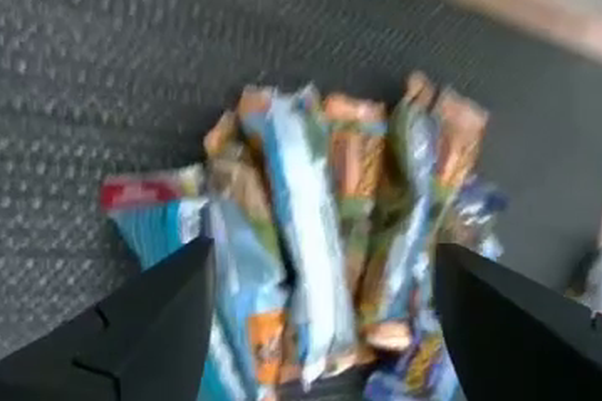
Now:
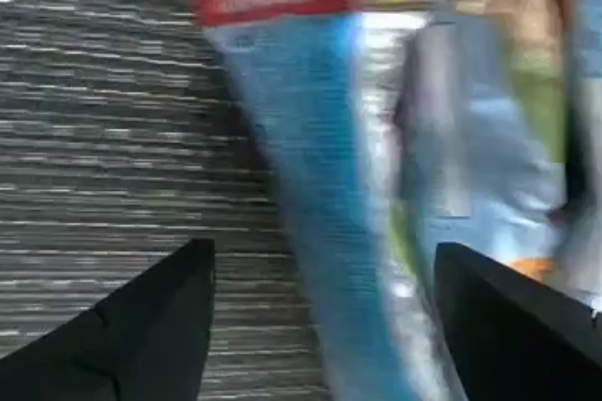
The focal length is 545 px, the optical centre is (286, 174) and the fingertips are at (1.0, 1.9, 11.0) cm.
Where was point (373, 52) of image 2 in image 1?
[188, 217]
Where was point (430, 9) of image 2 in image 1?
[212, 198]
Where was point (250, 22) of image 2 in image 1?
[130, 207]
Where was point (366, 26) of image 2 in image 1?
[181, 205]
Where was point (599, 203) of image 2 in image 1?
[301, 280]
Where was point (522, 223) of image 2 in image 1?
[268, 293]
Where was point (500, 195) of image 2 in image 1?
[256, 279]
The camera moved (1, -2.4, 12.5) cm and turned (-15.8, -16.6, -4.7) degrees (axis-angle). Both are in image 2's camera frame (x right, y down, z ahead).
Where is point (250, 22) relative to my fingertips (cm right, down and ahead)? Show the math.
Match in image 1: (130, 207)
Lens distortion: small
Without the rotation = (130, 207) rotated by (15.8, 16.6, 4.7) degrees = (295, 49)
Shift in x = 295 - 250 = 45 px
Pixels from centre = 295 - 286 = 9 px
Depth = (focal length · move right - pixels from centre · move ahead) / shift = (545 · 1 - 9 · 12.5) / 45 = (545 - 112.5) / 45 = 432.5 / 45 = 9.6 cm
Right of the camera = (x - centre x) · depth / focal length = (250 - 286) · 9.6 / 545 = -0.6 cm
Down from the camera = (y - centre y) · depth / focal length = (22 - 174) · 9.6 / 545 = -2.7 cm
Offset = (right, down, depth) - fingertips = (-0.6, -2.7, 9.6) - (1.0, 1.9, 11.0) = (-1.6, -4.6, -1.4) cm
Would closing now pinch that exact spot? no
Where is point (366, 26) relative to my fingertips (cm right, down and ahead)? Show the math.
Match in image 1: (181, 205)
Lens distortion: small
Without the rotation = (181, 205) rotated by (15.8, 16.6, 4.7) degrees = (345, 50)
Shift in y = 50 - 26 = 24 px
Pixels from centre = 50 - 174 = -124 px
Depth = (focal length · move down - pixels from centre · move ahead) / shift = (545 · (-2.4) - (-124) · 12.5) / 24 = (-1308 - (-1550)) / 24 = 242 / 24 = 10.1 cm
Right of the camera = (x - centre x) · depth / focal length = (366 - 286) · 10.1 / 545 = 1.5 cm
Down from the camera = (y - centre y) · depth / focal length = (26 - 174) · 10.1 / 545 = -2.7 cm
Offset = (right, down, depth) - fingertips = (1.5, -2.7, 10.1) - (1.0, 1.9, 11.0) = (0.5, -4.6, -0.9) cm
Would closing now pinch that exact spot? no
